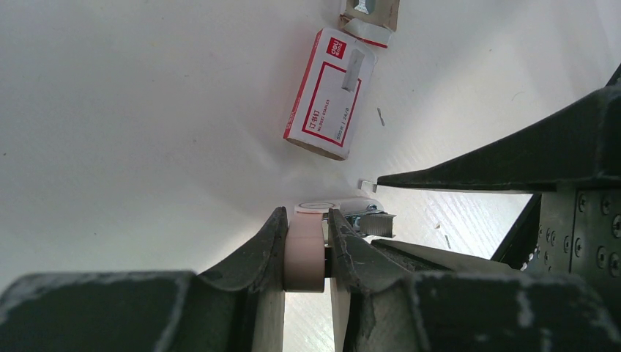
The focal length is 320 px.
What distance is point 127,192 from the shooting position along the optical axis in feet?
0.488

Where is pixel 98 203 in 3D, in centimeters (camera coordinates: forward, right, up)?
(14.4, -9.9, -1.1)

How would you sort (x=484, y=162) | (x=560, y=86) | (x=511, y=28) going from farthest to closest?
(x=560, y=86), (x=511, y=28), (x=484, y=162)

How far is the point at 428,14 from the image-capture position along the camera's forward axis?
9.00 inches

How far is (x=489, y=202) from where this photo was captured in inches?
10.61

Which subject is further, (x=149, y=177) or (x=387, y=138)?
(x=387, y=138)

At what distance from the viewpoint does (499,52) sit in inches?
10.48

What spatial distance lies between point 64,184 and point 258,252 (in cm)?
10.6

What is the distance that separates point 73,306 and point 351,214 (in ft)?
0.555

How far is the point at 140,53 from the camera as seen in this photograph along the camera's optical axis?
0.488 feet

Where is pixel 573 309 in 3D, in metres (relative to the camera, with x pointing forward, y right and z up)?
(0.032, 0.026, -0.013)

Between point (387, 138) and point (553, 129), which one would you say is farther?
point (387, 138)

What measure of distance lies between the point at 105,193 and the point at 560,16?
40.8cm

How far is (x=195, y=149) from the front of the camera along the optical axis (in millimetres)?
162

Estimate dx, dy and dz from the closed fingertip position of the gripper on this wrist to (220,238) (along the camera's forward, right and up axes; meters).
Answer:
(0.020, -0.047, -0.015)

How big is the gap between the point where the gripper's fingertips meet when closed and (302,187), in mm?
42

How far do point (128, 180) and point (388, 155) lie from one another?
0.512ft

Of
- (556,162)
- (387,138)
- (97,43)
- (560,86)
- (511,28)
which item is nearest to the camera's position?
(556,162)

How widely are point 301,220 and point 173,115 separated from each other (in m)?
0.085

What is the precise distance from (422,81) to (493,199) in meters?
0.124

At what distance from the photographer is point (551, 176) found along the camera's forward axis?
87 mm

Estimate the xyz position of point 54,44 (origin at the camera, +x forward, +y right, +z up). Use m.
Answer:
(0.134, -0.111, 0.058)

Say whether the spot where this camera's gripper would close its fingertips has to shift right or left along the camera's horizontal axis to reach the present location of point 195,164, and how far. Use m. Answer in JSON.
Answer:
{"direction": "left", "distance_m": 0.058}

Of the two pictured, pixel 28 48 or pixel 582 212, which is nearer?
pixel 582 212

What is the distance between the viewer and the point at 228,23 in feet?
0.546

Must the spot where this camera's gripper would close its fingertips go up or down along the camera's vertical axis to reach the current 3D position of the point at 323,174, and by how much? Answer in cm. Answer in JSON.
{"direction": "up", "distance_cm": 2.0}

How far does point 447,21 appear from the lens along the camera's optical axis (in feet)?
0.778
